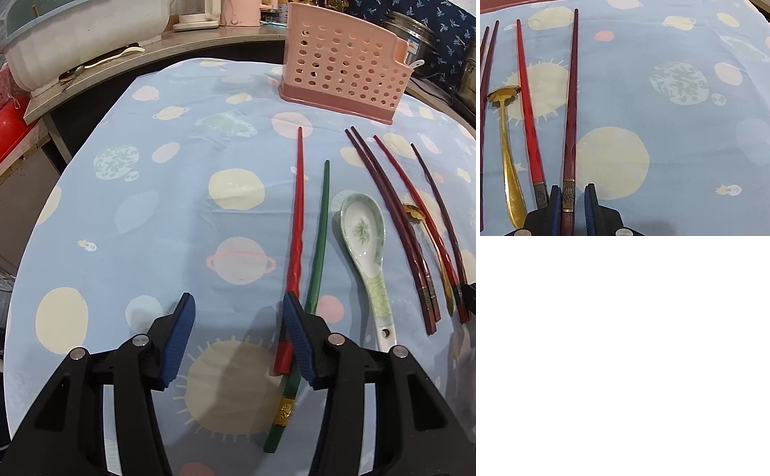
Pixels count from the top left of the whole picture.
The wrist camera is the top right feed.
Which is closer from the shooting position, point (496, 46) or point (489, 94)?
point (489, 94)

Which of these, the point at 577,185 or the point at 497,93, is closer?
the point at 577,185

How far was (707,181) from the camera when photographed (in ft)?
0.434

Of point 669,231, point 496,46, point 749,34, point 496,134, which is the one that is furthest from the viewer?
point 749,34

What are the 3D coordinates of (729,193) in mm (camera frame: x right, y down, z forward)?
(72, 46, 128)

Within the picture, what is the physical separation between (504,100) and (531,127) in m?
0.037

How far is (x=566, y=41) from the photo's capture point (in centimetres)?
20.2

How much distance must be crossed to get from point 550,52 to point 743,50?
21.3 centimetres

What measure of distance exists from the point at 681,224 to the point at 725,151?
6.2cm

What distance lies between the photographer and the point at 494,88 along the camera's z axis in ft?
0.530

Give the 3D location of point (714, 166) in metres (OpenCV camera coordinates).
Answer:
(0.062, 0.031, 0.139)

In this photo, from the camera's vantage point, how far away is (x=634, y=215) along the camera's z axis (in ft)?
0.386

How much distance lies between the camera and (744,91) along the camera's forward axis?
0.183 meters

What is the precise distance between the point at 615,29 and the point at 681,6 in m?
0.116

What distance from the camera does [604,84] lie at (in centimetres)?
17.3

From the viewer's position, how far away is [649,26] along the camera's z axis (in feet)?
0.750

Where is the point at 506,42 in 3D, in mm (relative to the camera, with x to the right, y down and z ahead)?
(-120, -83, 199)

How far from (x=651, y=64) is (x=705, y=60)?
58mm

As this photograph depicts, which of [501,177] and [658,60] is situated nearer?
[501,177]

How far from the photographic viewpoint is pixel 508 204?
110 millimetres

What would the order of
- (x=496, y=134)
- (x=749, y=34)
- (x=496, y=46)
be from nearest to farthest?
(x=496, y=134) → (x=496, y=46) → (x=749, y=34)

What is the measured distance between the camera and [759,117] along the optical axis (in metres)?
0.167

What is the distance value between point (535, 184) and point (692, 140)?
10.8 cm
